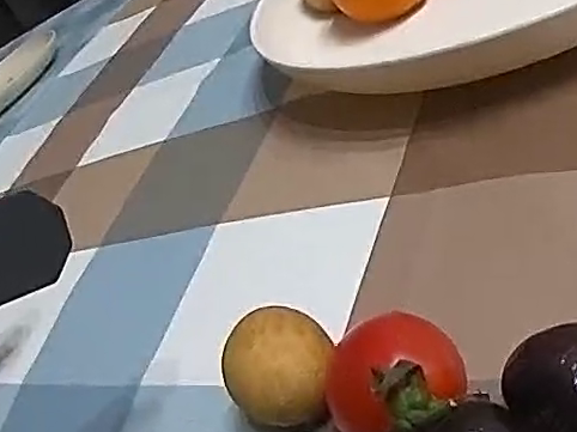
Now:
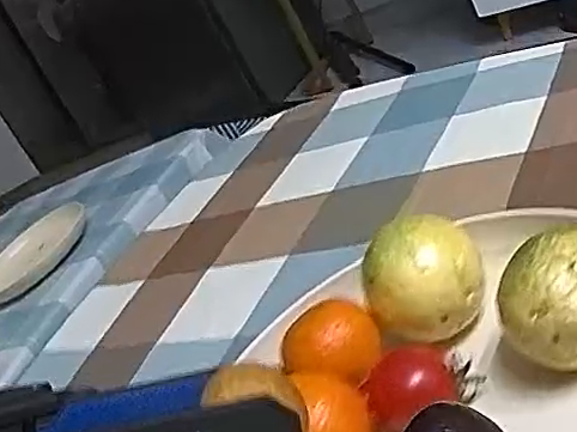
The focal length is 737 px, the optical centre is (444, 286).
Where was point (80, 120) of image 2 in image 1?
[19, 11]
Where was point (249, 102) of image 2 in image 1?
out of view
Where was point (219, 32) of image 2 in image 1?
out of view
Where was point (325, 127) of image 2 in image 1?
out of view
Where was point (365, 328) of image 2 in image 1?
out of view
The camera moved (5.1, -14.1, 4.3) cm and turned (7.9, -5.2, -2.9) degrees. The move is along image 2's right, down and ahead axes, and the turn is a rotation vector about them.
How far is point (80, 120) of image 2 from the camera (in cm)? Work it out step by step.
Match in image 1: (19, 11)
Lens distortion: too large to triangulate
Depth by eye ≈ 255.3 cm
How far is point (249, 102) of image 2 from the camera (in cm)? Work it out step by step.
Match in image 1: out of view, so can't triangulate
Depth by eye ≈ 217.2 cm
